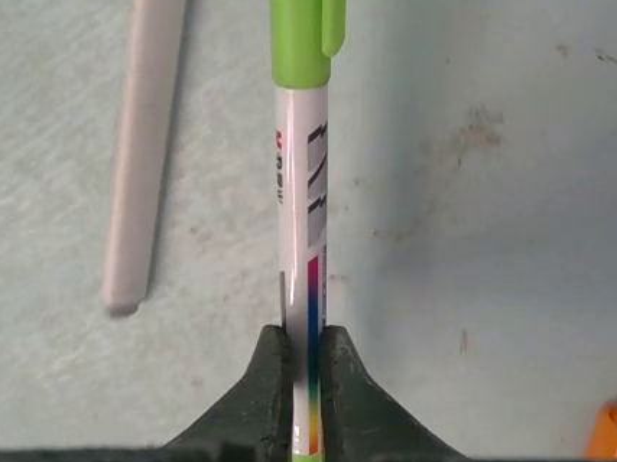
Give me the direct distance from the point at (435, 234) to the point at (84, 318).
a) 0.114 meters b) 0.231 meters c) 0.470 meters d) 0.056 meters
a)

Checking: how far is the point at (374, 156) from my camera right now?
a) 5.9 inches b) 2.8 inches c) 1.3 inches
a)

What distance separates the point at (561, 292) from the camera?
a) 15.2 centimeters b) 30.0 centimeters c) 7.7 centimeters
a)

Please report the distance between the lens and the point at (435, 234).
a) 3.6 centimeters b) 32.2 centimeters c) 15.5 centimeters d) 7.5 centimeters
c)

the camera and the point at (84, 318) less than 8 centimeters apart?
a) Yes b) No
b)

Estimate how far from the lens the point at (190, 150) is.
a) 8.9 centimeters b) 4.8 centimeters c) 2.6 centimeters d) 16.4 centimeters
d)

